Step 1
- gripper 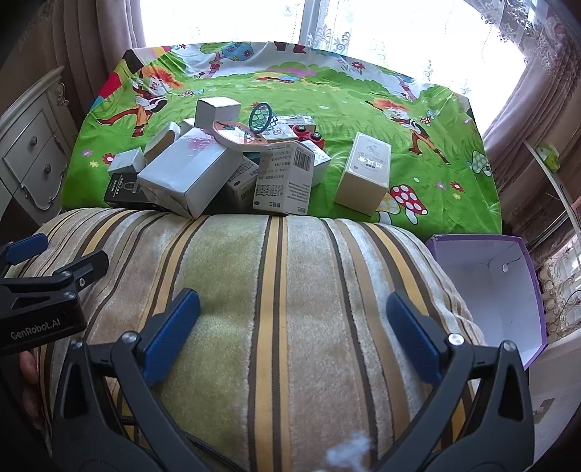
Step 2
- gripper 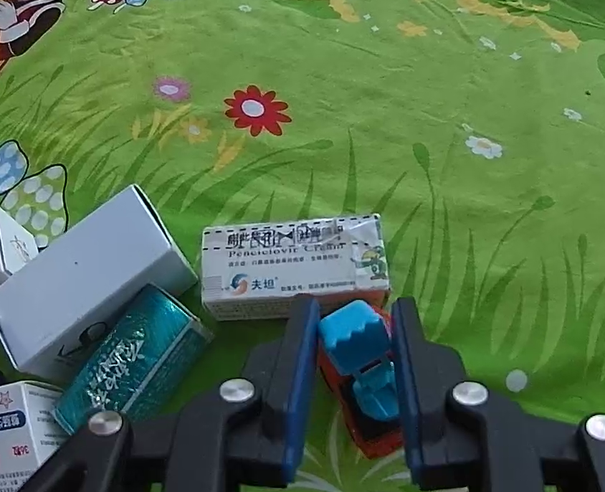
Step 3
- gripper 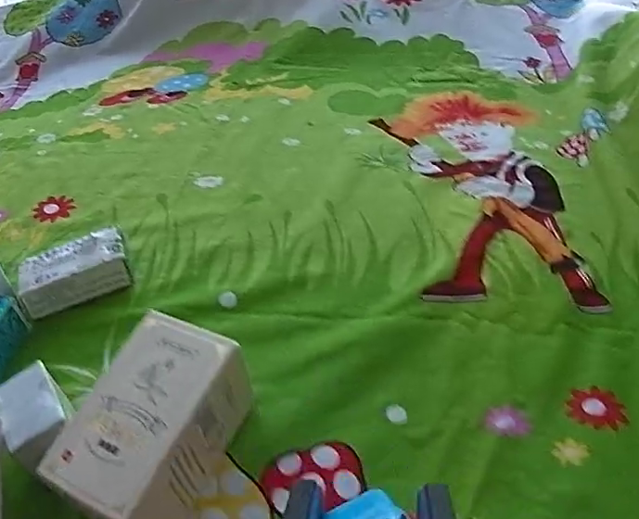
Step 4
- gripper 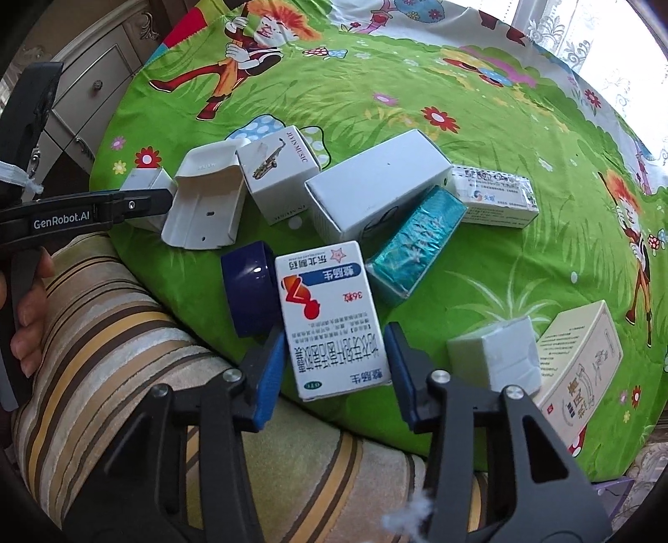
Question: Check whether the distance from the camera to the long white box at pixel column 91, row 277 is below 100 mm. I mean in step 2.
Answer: No.

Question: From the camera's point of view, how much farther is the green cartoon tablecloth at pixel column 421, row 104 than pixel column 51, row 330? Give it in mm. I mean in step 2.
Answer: 90 mm.

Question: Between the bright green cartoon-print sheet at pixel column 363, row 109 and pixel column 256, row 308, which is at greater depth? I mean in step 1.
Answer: The bright green cartoon-print sheet at pixel column 363, row 109.

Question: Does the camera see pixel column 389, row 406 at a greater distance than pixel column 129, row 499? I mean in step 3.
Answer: Yes.

